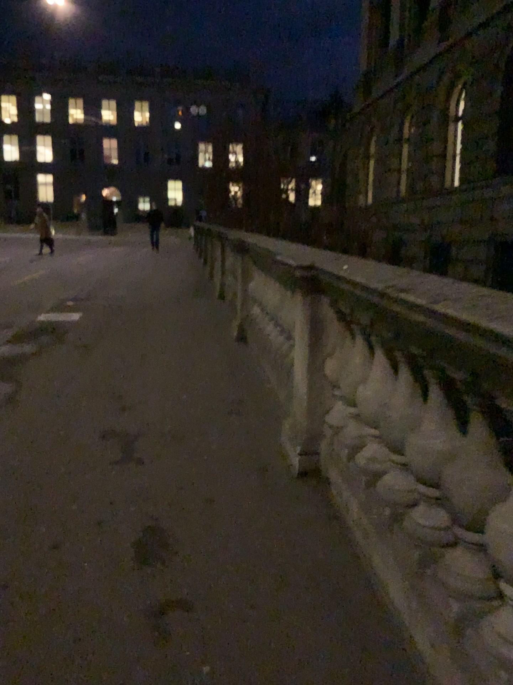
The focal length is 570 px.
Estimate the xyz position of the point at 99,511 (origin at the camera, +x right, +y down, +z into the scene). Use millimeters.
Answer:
(-685, 770, 2508)

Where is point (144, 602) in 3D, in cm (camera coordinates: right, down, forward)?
(-37, 89, 192)

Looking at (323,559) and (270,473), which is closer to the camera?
(323,559)

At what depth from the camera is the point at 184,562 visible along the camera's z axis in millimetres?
2139

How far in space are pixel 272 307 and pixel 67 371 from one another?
1759mm

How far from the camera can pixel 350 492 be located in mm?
2359

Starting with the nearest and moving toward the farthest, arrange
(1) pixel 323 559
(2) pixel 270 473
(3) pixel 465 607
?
(3) pixel 465 607
(1) pixel 323 559
(2) pixel 270 473

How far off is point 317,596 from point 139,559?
689 millimetres

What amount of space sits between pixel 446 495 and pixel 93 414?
8.73 feet

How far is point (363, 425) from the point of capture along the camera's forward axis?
247 cm

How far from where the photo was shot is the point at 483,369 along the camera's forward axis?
52.2 inches

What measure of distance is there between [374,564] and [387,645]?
318mm

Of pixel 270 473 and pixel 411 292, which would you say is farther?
pixel 270 473

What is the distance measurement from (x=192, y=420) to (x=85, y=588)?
166 centimetres

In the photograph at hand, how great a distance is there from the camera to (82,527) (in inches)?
93.9

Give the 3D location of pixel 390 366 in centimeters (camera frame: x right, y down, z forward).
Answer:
(52, 12, 220)

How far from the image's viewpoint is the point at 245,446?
126 inches

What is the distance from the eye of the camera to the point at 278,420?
361 centimetres

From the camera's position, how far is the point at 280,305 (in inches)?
185

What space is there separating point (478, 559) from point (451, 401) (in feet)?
1.39

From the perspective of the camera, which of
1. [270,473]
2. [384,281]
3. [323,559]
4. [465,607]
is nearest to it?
[465,607]

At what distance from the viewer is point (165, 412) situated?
374 centimetres

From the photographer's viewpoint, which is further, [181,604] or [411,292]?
[181,604]
